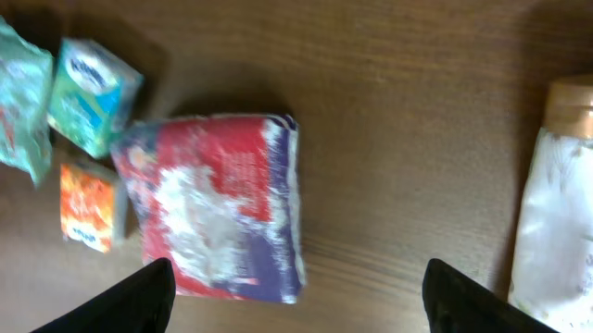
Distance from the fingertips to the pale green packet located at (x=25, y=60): 26 centimeters.
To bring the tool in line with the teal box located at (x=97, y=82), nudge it left.
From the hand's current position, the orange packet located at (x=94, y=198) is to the left.
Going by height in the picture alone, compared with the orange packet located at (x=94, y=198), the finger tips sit lower.
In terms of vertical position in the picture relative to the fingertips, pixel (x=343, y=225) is further up.
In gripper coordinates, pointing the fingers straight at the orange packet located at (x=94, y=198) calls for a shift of 17 centimeters left and 6 centimeters down.
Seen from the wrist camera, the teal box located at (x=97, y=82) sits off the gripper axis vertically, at 4 centimeters up.
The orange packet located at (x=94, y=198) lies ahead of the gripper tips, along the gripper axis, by 15 centimeters.
